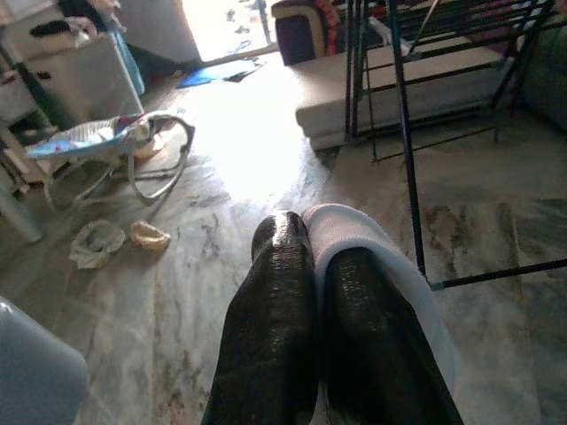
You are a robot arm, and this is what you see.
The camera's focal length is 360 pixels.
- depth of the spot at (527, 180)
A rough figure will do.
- around 43 in
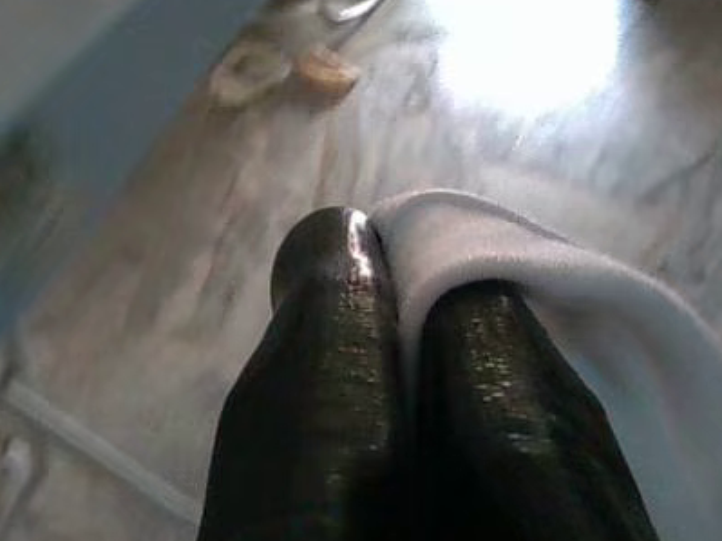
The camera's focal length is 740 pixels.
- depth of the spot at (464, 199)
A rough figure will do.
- around 4 in
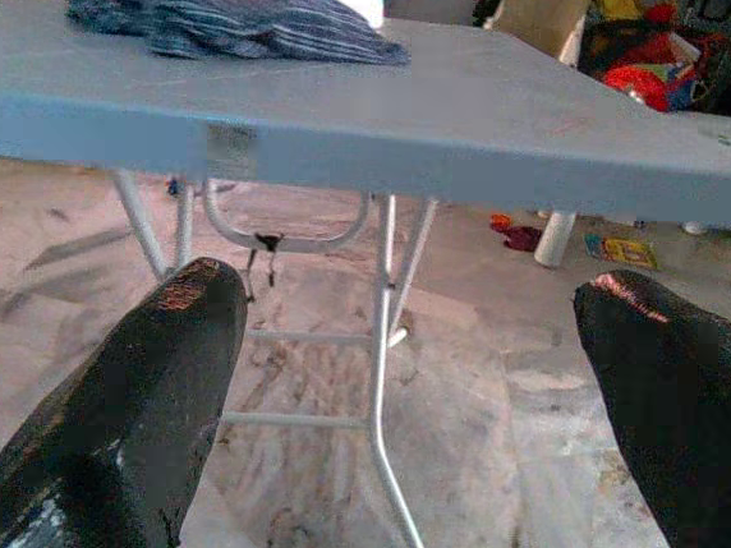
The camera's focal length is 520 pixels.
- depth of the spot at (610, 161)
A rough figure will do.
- around 13 in
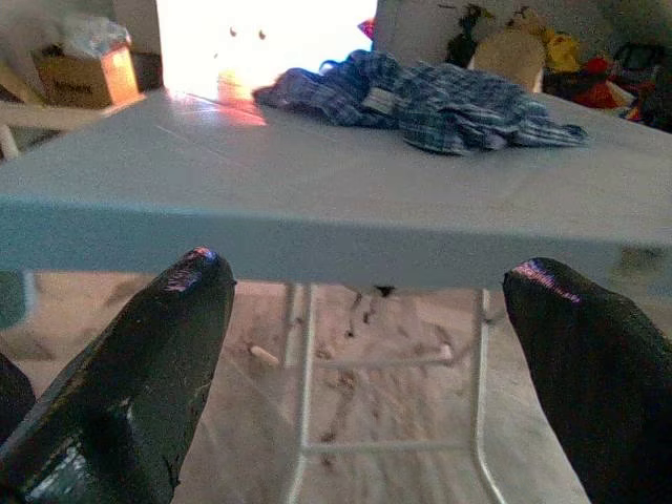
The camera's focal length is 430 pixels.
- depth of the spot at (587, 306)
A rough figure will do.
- around 3 in
